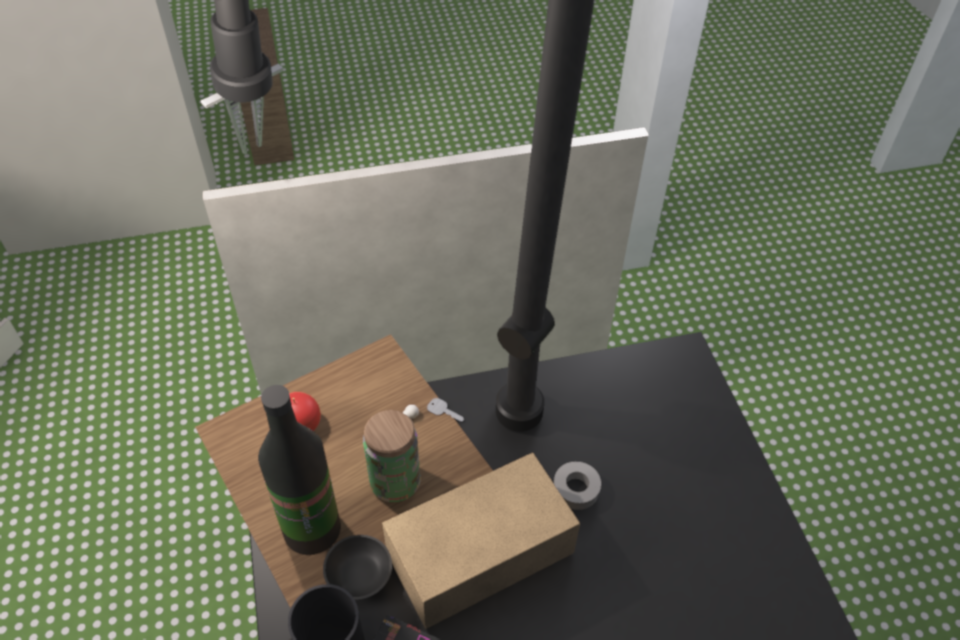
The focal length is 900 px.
What is the true 3D distance from the bottle at (297, 477) to the bowl at (358, 565)? About 195 mm
What is the true 3D distance from point (498, 350) to the jar at (392, 455)? About 777 mm
What is the true 3D distance from point (309, 601) to point (147, 595)? About 1058 mm
What is the true 3D distance from point (527, 310) to point (405, 392)? About 305 mm
What is the true 3D distance from point (449, 565) to point (118, 448)? About 1374 mm
